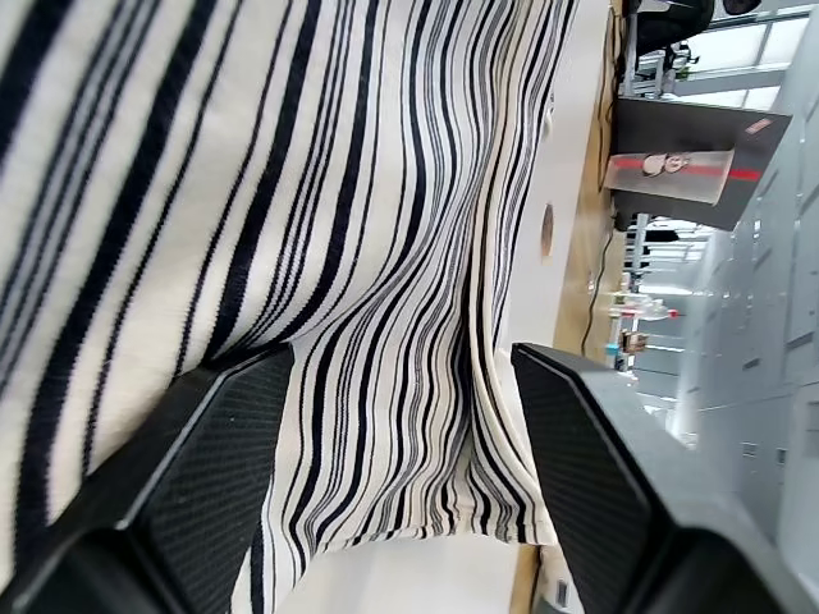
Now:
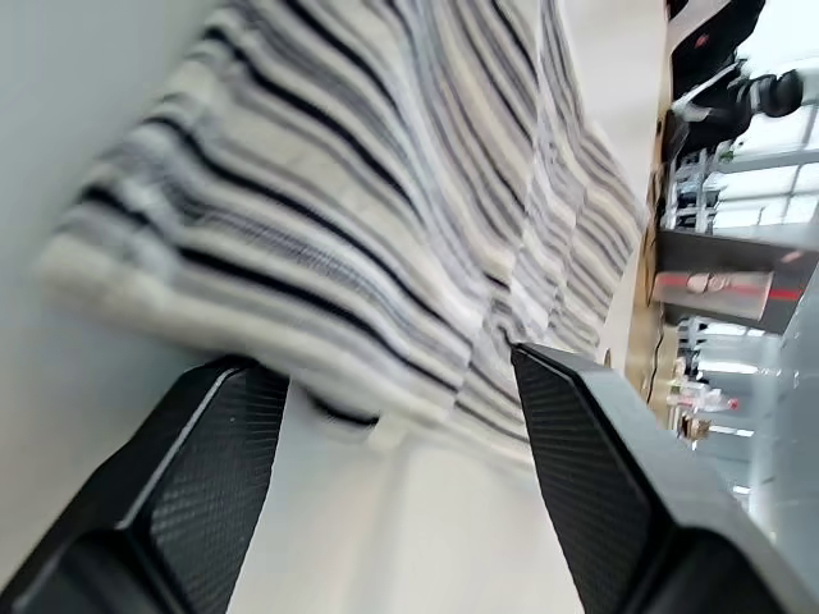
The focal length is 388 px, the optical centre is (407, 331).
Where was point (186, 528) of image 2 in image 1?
on the gripper
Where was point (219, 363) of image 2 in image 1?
on the gripper
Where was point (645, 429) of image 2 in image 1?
on the gripper
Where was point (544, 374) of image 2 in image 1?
on the gripper
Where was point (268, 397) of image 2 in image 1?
on the gripper
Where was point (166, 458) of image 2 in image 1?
on the gripper
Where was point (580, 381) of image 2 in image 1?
on the gripper
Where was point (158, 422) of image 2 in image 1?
on the gripper
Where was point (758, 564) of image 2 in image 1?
on the gripper
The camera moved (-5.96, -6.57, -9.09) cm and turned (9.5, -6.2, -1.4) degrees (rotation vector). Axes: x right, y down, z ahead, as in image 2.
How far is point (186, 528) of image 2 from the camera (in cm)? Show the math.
Match in image 1: it moves with the camera, so can't triangulate
Estimated depth ≈ 6.0 cm
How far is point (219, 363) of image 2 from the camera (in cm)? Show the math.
Match in image 1: it moves with the camera, so can't triangulate
Estimated depth ≈ 7.2 cm
